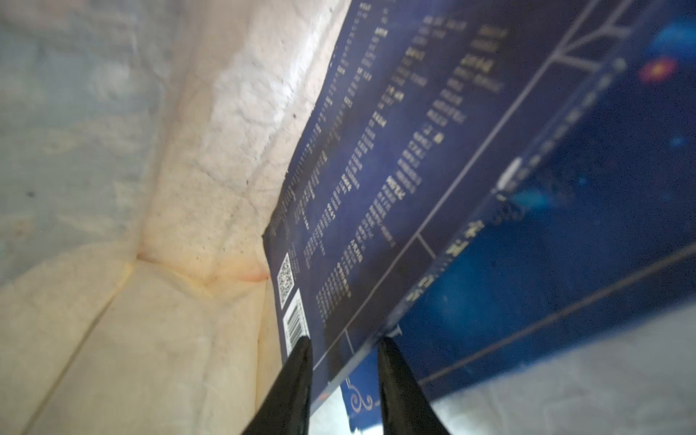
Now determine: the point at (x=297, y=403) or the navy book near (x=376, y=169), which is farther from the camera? the navy book near (x=376, y=169)
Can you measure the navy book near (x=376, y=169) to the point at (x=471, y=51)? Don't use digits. two inches
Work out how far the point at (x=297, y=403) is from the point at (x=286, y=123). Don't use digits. five inches
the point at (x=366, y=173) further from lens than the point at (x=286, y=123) nope
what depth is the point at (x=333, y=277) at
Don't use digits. five inches
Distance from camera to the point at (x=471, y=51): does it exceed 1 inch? yep
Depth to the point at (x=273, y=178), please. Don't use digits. seven inches
